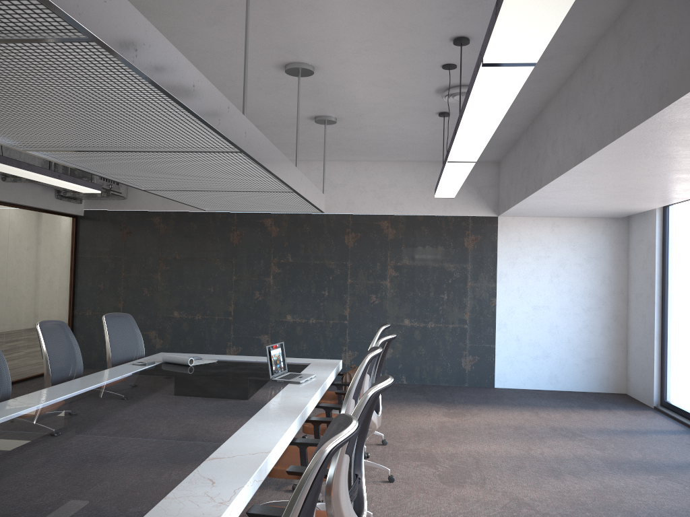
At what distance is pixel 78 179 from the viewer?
245 inches

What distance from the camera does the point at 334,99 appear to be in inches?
233

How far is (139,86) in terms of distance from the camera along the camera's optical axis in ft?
7.51

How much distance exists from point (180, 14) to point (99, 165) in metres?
1.17

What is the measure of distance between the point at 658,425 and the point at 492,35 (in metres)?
6.18

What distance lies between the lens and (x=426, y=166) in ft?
29.6

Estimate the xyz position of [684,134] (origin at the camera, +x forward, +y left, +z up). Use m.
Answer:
(3.72, -2.11, 0.77)

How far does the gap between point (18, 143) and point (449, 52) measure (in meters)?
3.08

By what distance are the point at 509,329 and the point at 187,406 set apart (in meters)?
6.09

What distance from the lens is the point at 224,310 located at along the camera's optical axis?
929 cm

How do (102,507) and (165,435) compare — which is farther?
(165,435)

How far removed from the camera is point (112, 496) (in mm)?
2274

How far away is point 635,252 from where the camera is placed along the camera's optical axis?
8.40 metres

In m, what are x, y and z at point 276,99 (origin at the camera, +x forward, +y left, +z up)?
(6.00, 0.69, 1.59)

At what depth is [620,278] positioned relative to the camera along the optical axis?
869 cm

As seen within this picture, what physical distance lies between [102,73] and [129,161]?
6.04ft

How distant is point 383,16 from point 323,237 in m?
5.36

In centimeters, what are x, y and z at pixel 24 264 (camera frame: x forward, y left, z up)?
(831, 446, -8)

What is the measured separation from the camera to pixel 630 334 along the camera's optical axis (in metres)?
8.53

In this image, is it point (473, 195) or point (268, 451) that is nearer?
point (268, 451)

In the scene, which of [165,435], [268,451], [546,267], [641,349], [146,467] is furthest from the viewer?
[546,267]

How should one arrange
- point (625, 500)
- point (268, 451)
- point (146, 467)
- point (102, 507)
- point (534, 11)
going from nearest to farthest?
1. point (534, 11)
2. point (102, 507)
3. point (146, 467)
4. point (268, 451)
5. point (625, 500)

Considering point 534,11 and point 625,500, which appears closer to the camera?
point 534,11
